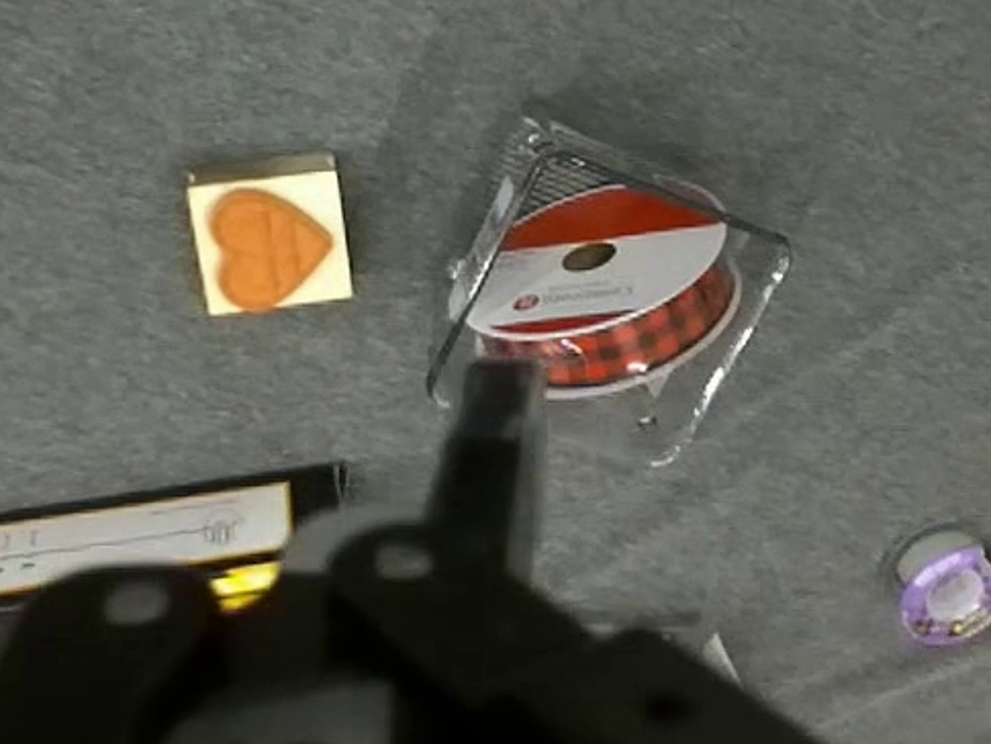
heart block in frame: Yes.
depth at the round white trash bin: No round white trash bin visible.
red plaid ribbon spool pixel: (609, 276)
